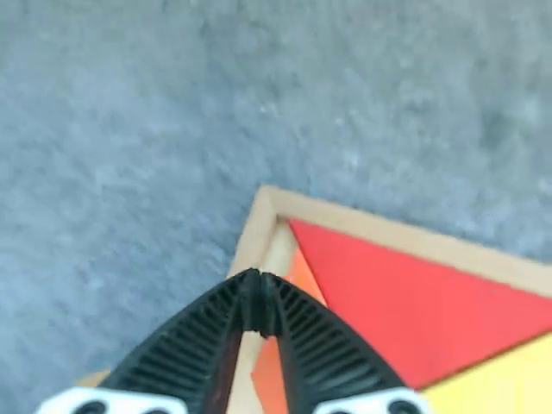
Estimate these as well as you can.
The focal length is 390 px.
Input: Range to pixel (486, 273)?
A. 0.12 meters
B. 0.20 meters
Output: A.
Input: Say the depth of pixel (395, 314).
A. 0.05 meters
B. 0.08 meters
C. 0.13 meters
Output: C.
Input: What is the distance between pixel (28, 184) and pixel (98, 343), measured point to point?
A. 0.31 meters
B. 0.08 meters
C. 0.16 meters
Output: B.
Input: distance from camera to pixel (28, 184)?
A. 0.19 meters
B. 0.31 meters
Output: A.
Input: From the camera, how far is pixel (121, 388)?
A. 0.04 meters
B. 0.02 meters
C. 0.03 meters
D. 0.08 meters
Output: D.
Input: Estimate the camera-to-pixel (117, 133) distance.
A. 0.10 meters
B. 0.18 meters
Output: B.
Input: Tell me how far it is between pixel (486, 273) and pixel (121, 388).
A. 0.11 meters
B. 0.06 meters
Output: A.
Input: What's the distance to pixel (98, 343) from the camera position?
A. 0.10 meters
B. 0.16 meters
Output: B.
